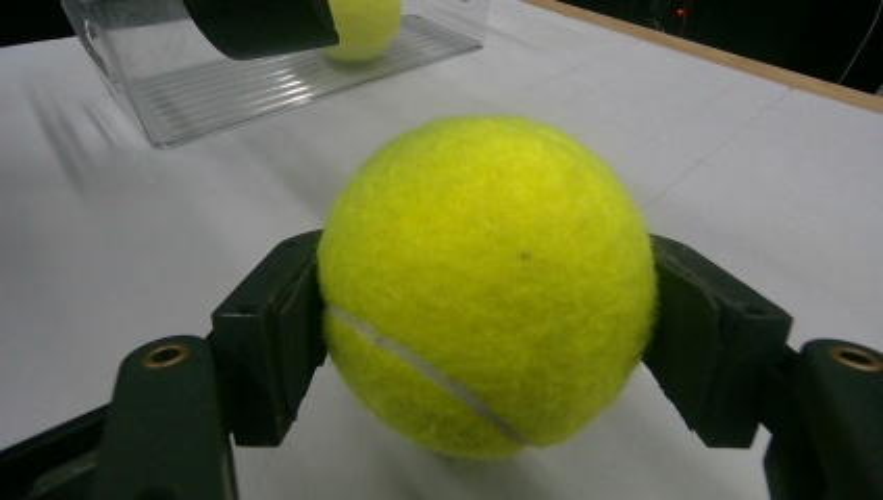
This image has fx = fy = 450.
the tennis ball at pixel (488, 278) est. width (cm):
5
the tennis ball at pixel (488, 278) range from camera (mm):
55
